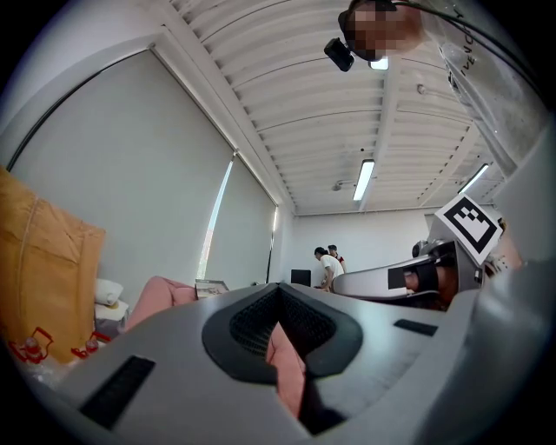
**Question:** Pixel [367, 201] and the book seen at [211, 288]: which of them is farther from the lens?
**Answer:** pixel [367, 201]

**Question:** Range to pixel [360, 158] in m? Just the number.
**Answer:** 2.02

**Question:** Which is at less depth: pixel [266, 229] or pixel [245, 149]?
**Answer:** pixel [245, 149]

**Question:** Which is further into the scene, pixel [359, 181] or pixel [262, 113]?
**Answer:** pixel [359, 181]

